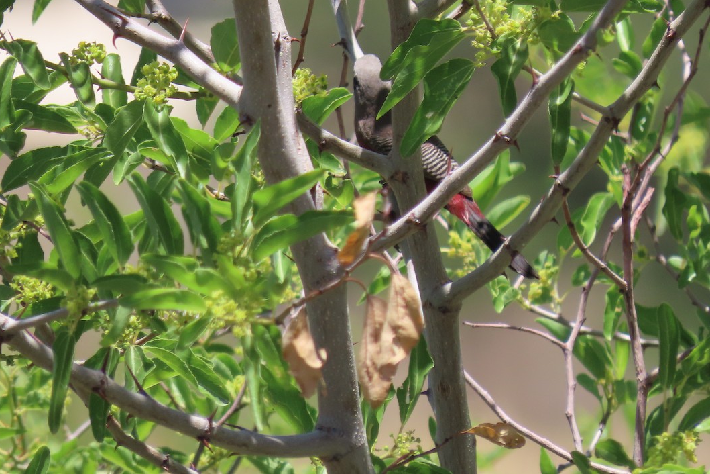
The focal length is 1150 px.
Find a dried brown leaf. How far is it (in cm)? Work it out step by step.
Pixel: (375, 354)
Opposite edges: (373, 297), (375, 408)
Apparent span = √((375 - 373)² + (408 - 297)²) = 111 px
Actual span ≈ 4.6 cm
Depth = focal length · actual span / apparent span = 1150 · 4.6 / 111 = 47.7 cm
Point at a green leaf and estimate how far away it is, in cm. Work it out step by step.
Pixel: (244, 176)
Opposite edges: (236, 227), (255, 123)
Apparent span = √((255 - 236)² + (227 - 123)²) = 106 px
Actual span ≈ 4.4 cm
Depth = focal length · actual span / apparent span = 1150 · 4.4 / 106 = 47.7 cm
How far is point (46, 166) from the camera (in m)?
0.548
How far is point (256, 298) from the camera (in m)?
0.464
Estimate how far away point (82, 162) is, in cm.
52.9
